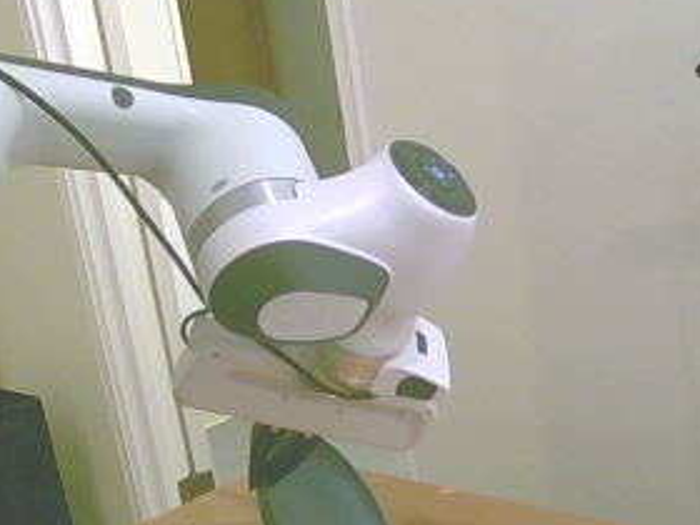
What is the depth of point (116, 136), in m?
0.592
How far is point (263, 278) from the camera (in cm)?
56.6
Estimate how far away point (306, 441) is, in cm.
78.7
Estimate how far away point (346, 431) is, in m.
0.772
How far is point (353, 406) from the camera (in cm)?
75.4
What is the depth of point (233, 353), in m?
0.697
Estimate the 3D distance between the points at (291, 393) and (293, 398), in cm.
0.6
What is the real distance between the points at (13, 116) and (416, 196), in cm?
22.4
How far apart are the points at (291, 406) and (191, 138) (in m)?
0.221
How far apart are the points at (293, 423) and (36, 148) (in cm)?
28.5
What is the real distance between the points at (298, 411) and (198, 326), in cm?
10.4
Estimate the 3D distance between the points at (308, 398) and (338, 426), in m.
0.040
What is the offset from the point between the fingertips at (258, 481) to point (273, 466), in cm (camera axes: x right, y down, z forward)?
1.7, -1.6, -2.8
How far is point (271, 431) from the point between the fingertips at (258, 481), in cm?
8.2
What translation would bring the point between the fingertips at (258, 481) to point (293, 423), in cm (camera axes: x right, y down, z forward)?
4.1, -5.5, -7.9
